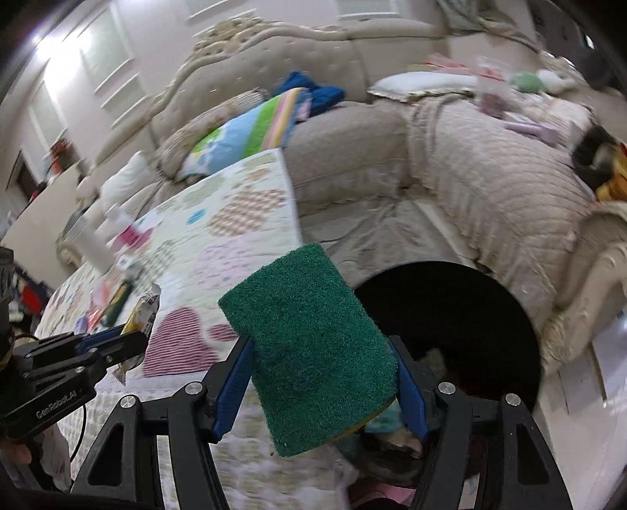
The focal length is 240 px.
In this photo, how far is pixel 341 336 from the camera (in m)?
0.106

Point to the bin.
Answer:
(463, 313)

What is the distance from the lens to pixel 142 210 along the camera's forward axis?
46.14 inches

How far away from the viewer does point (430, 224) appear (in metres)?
0.888

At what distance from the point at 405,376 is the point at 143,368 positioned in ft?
0.891

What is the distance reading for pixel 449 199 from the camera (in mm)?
774

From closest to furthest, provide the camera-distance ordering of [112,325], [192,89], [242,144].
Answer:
[112,325], [242,144], [192,89]

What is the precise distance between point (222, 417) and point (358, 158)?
41.66 inches

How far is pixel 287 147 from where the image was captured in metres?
0.890

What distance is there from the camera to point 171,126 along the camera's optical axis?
116.5 centimetres

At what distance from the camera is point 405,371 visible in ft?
0.281

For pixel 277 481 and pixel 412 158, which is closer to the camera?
pixel 277 481

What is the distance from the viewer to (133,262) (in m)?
0.325

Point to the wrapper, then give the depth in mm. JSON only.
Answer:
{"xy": [142, 313], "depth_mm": 147}

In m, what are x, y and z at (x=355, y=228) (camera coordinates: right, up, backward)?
(0.165, 0.210, -0.984)

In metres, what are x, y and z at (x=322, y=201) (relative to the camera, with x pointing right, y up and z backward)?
(0.033, 0.353, -1.068)

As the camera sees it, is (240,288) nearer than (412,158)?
Yes

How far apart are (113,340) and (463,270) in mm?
295

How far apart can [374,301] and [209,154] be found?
978mm
